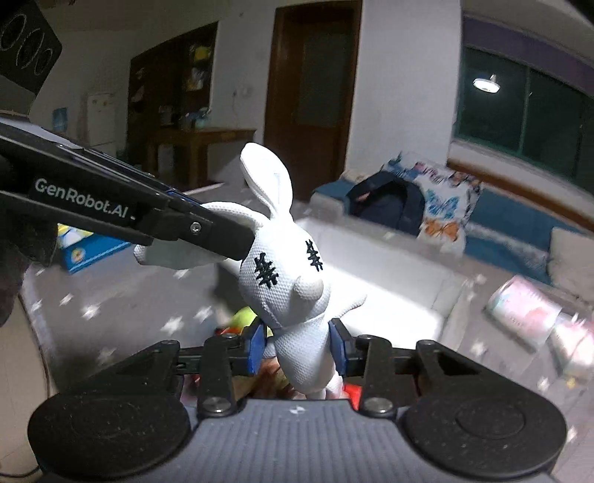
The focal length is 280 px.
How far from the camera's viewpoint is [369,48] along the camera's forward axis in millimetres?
1656

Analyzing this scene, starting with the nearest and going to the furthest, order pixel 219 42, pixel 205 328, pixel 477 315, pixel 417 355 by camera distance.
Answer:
pixel 417 355, pixel 205 328, pixel 477 315, pixel 219 42

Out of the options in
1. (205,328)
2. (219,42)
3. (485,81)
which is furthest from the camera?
(219,42)

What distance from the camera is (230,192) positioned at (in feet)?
2.577

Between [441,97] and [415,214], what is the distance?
106.9 cm

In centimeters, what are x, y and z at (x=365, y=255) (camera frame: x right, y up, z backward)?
(10.7, 0.3, -42.2)

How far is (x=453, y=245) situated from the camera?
1396mm

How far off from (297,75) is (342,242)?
2529 mm

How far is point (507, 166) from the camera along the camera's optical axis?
1752 millimetres

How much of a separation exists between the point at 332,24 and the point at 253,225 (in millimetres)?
2791

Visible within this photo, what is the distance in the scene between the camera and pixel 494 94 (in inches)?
66.70

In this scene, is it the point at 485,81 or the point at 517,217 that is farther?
the point at 485,81

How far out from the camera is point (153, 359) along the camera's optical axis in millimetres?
73

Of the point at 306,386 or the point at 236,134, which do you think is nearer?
the point at 306,386

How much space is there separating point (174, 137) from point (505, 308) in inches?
99.83

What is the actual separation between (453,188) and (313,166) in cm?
142.0

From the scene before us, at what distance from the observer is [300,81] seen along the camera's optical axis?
230.5cm

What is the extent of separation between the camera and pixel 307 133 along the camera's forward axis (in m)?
2.455

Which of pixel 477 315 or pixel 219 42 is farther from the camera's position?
pixel 219 42

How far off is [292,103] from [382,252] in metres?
2.497

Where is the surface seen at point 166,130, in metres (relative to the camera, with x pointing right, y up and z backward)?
(-1.197, 1.165, -2.157)

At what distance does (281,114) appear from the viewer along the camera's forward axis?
2.397 meters

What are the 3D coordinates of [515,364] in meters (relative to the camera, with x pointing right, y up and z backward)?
(0.293, -0.143, -0.264)
